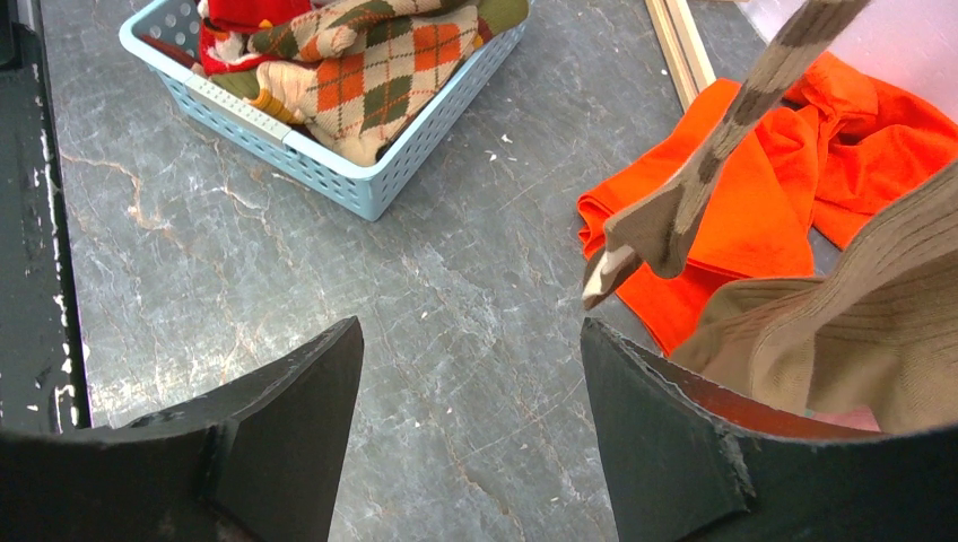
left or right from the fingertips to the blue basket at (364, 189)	left
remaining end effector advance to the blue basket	17.1 cm
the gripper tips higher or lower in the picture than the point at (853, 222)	lower
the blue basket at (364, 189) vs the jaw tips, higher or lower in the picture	higher
